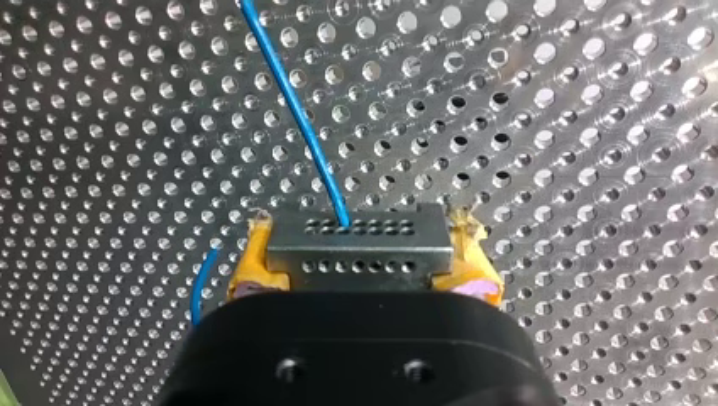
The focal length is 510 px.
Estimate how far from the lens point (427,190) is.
27.1 centimeters.

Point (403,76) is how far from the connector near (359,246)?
14.9 centimeters.

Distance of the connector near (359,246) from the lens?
11.8 centimeters.

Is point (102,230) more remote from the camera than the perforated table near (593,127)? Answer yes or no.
Yes.

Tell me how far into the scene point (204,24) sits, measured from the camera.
26.1 centimeters.

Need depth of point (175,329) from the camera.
37.8 centimeters.

